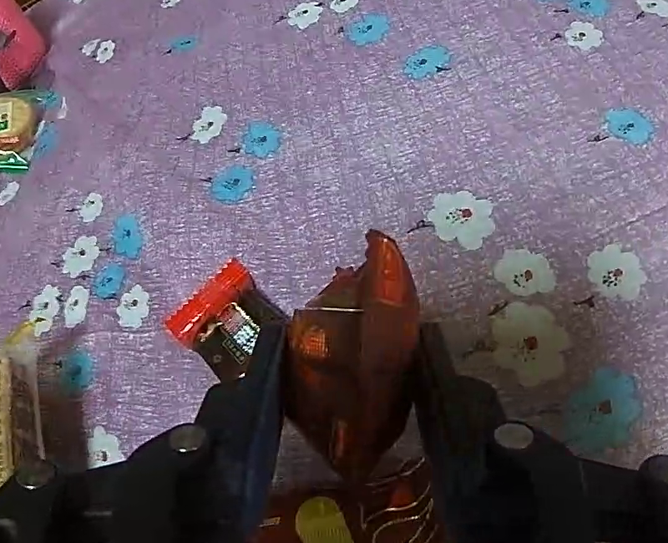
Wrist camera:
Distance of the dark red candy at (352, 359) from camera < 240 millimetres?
Yes

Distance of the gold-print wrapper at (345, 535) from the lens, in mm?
126

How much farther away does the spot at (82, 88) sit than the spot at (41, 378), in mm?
134

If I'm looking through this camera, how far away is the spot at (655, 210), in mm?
148

